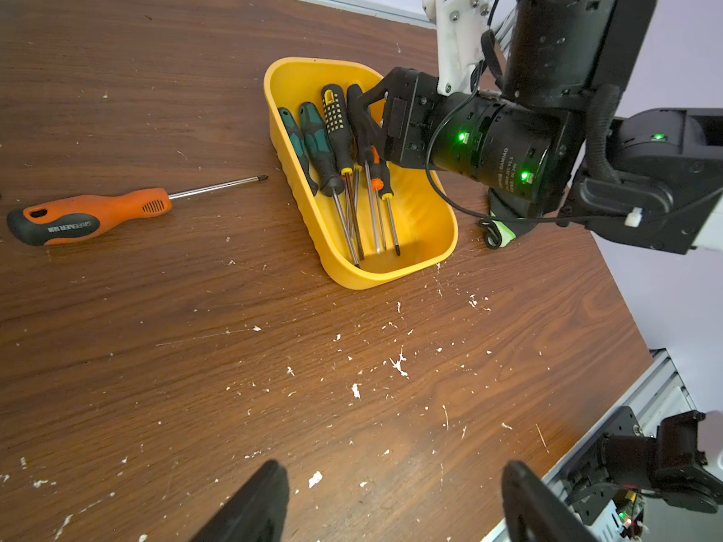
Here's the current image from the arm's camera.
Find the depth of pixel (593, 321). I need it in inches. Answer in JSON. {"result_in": 19.6}
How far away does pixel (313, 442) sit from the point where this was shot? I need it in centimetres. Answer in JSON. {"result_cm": 28.2}
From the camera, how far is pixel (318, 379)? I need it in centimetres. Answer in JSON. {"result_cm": 30.4}
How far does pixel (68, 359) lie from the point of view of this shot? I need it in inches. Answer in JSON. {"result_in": 9.8}
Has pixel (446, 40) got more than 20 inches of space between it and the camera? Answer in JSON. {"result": false}
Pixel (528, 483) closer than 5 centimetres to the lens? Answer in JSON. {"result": false}
